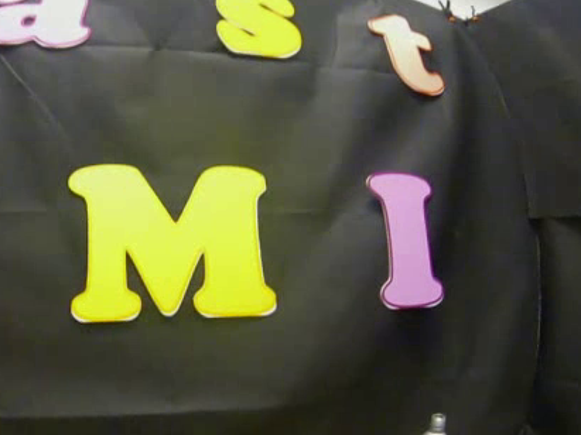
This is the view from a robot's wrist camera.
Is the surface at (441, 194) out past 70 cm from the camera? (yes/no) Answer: yes
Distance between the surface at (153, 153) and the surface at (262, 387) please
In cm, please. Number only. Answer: 46.1
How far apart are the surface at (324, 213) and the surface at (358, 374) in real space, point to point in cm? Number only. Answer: 31.8
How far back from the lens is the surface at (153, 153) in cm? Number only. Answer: 71.8
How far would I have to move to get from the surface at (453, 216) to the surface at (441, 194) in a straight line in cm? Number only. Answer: 5.5
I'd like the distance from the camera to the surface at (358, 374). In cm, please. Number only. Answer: 73.1
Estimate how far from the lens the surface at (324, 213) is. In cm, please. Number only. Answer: 81.5
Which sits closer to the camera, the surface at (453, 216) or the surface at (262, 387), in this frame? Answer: surface at (262, 387)
